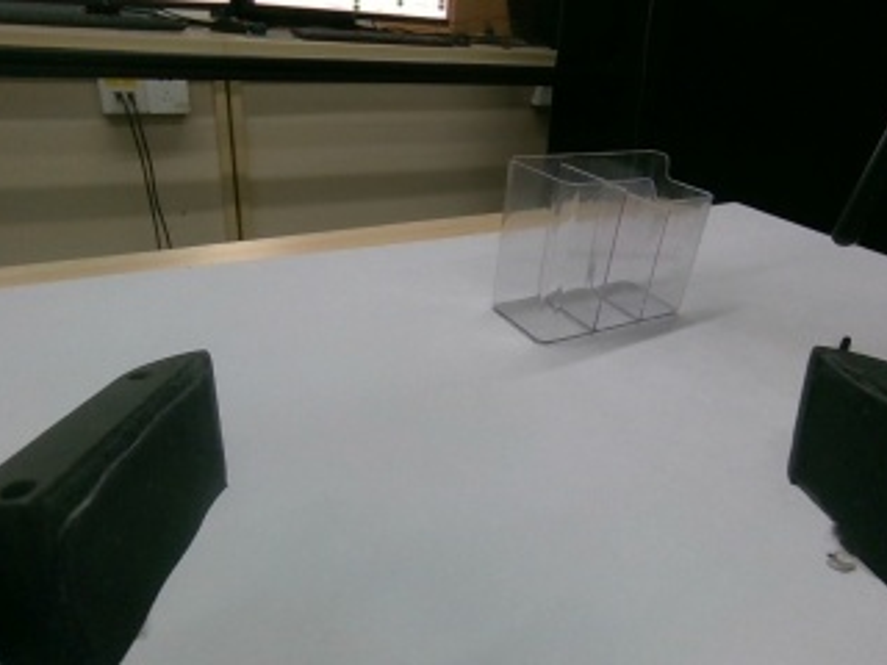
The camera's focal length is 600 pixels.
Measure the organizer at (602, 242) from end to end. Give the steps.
True size ≈ 13.2 cm
Endpoints: (500, 246), (699, 246)
Size in pixels = 699 - 500 = 199 px
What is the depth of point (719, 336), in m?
0.396
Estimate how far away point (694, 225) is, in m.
0.381
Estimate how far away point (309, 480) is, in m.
0.250
